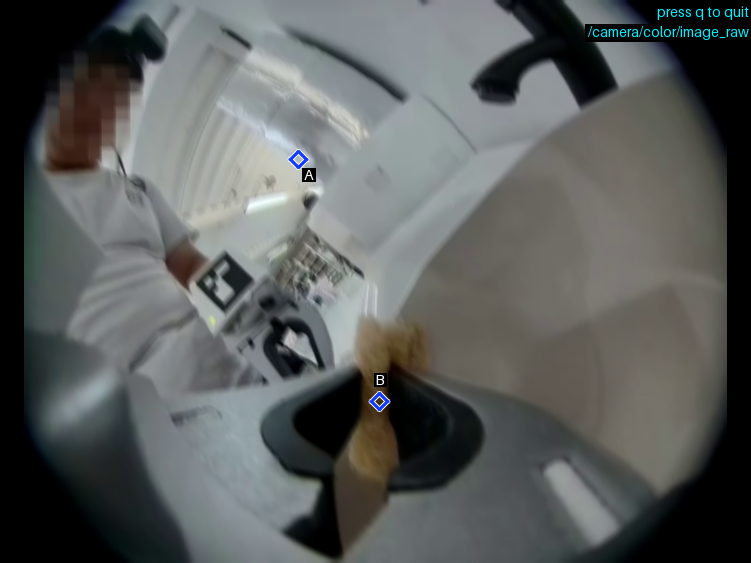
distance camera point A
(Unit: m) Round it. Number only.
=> 0.46
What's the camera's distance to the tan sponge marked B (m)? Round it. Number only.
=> 0.09
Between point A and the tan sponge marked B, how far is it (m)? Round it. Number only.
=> 0.66
